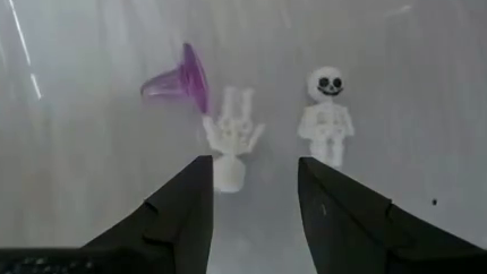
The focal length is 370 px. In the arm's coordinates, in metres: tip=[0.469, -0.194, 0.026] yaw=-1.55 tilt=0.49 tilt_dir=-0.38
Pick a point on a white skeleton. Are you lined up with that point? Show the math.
White skeleton: at (326, 114)
Spot straight below the gripper: (239, 168)
Gap right in the picture ~ 0.032 m
Gap up in the picture ~ 0.019 m
Picture right, in the arm's axes = (cos(yaw), sin(yaw)) = (cos(-1.55), sin(-1.55)) = (0.021, -1.000)
Picture up, in the arm's axes = (-sin(yaw), cos(yaw)) = (1.000, 0.021)
Move = gap right * picture right + gap up * picture up = 0.032 * (0.021, -1.000) + 0.019 * (1.000, 0.021) = (0.020, -0.032) m
Target = tip + move = (0.469, -0.194) + (0.020, -0.032) = (0.489, -0.226) m
Distance to move = sqrt(0.020**2 + (-0.032)**2) = 0.038 m
Lined up (within 0.02 m)? 0.038 >= 0.02, so no
